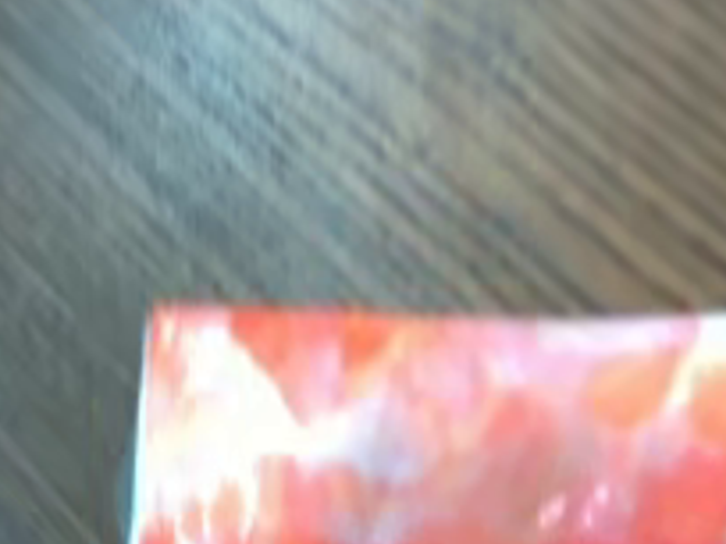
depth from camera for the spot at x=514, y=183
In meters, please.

0.129

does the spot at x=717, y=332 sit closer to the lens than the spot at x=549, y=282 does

yes

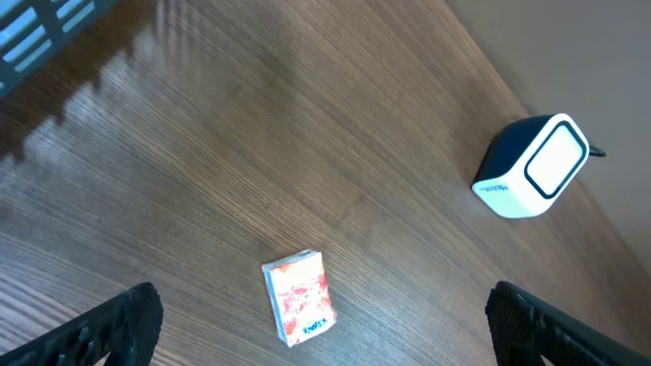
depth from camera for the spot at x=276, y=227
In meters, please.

0.317

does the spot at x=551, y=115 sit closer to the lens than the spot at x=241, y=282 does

no

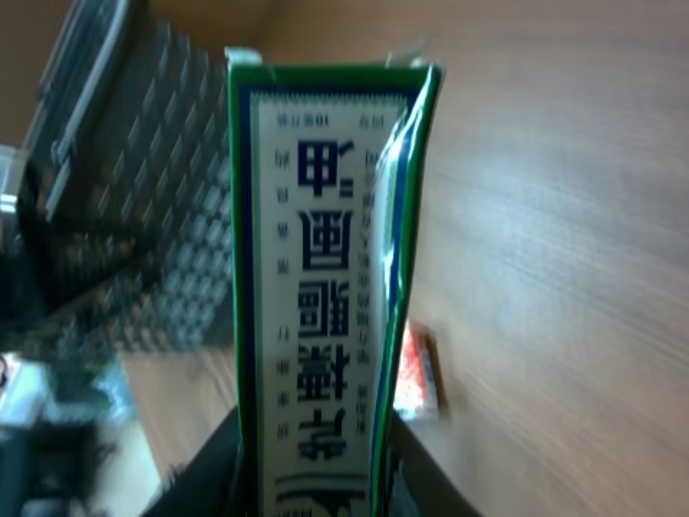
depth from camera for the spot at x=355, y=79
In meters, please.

0.066

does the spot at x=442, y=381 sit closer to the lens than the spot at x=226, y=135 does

yes

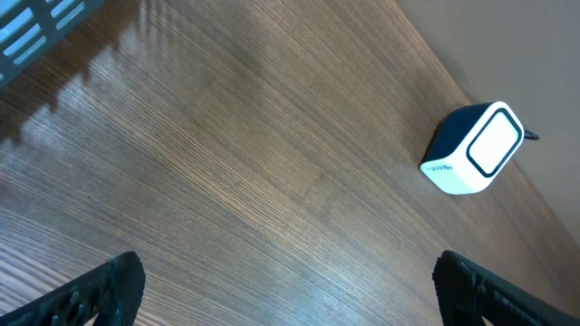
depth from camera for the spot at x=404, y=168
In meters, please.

0.427

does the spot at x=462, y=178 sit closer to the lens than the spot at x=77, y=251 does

no

